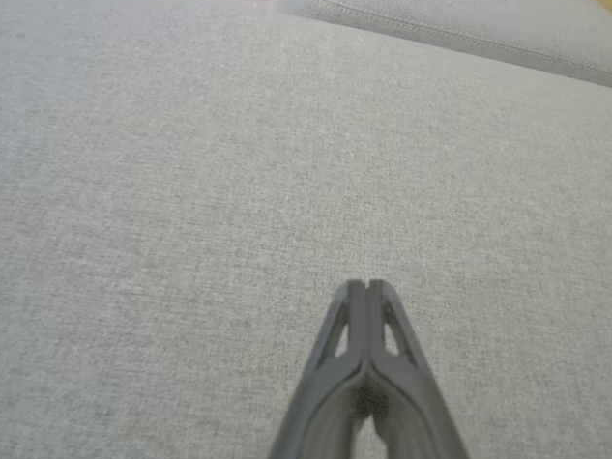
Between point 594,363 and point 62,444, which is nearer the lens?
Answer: point 62,444
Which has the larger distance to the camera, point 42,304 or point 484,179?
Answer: point 484,179
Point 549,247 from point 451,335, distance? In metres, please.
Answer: 0.080 m
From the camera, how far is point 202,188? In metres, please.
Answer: 0.219 m
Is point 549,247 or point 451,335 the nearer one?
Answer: point 451,335
